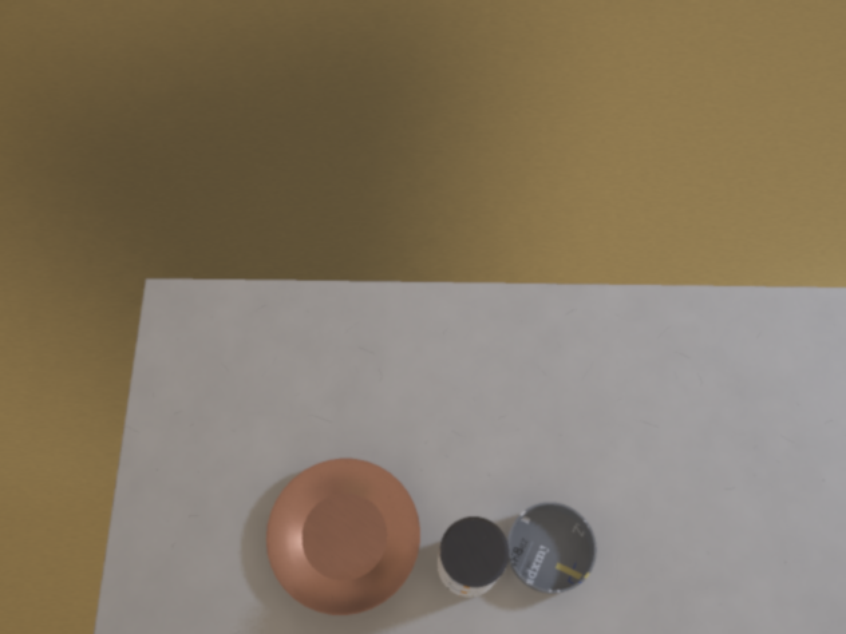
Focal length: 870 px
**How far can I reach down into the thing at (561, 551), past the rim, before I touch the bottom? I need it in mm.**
25

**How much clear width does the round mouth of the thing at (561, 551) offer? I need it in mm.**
88

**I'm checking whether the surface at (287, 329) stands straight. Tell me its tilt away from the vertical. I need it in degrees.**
90

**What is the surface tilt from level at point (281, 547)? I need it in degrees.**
22

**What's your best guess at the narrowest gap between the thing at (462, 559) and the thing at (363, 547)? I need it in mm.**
22

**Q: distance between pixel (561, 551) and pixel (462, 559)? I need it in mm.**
164

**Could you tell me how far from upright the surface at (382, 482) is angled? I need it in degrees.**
68

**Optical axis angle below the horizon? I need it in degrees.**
68

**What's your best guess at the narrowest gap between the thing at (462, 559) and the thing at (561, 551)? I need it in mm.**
9

